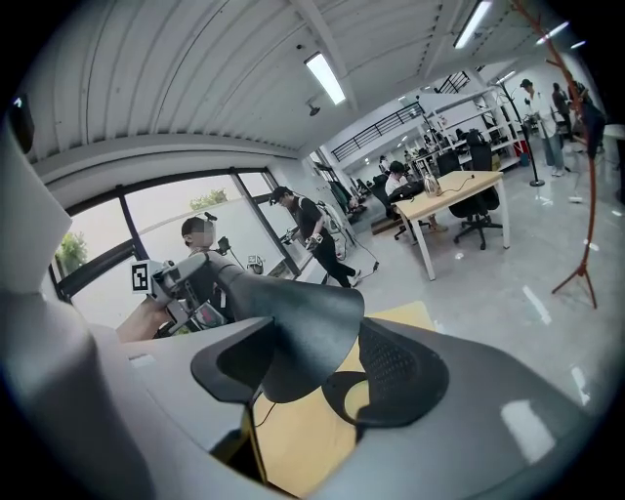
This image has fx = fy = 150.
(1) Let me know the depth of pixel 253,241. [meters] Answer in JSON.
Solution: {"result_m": 2.135}
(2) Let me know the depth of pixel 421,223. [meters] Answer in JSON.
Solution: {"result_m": 2.363}
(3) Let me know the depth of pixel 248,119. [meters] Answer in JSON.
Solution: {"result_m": 1.655}
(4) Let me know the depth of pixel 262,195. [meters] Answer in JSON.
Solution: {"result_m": 2.542}
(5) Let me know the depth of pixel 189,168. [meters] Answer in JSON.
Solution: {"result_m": 1.486}
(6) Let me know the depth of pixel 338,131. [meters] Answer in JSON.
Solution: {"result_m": 3.107}
